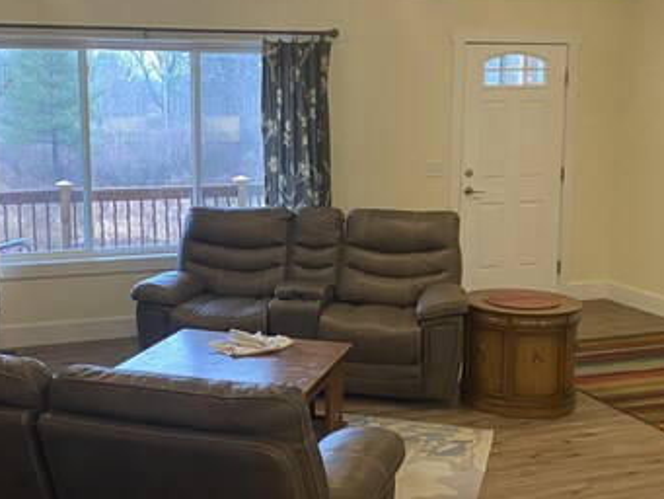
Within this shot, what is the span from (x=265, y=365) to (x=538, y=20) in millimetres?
4208

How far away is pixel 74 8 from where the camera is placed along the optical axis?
5210mm

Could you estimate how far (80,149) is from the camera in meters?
5.47

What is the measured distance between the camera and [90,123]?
5.47 metres

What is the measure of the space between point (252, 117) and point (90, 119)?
45.4 inches

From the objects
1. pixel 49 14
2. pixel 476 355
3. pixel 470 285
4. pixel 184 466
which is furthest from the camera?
pixel 470 285

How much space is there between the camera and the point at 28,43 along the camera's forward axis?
5.21 metres

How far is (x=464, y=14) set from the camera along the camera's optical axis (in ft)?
20.6

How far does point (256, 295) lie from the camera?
4.89 meters

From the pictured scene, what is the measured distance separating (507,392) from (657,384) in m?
1.05

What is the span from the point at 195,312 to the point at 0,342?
1.69 meters

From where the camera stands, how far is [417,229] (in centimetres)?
493

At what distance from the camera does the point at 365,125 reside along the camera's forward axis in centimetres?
614

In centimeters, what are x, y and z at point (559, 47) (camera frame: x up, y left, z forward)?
(159, -179, 662)

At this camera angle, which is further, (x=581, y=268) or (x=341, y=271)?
(x=581, y=268)

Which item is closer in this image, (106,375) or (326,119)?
(106,375)

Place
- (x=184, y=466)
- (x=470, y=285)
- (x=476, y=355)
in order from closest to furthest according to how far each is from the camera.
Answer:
(x=184, y=466) → (x=476, y=355) → (x=470, y=285)

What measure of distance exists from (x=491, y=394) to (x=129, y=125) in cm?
302

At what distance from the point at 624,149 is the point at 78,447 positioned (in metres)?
5.87

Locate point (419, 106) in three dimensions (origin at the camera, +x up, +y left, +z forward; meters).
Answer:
(1.09, -0.66, 6.28)

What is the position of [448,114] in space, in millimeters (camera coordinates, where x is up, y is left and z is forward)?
(1042, -890, 6380)

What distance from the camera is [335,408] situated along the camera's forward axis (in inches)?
151

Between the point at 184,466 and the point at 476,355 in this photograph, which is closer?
the point at 184,466
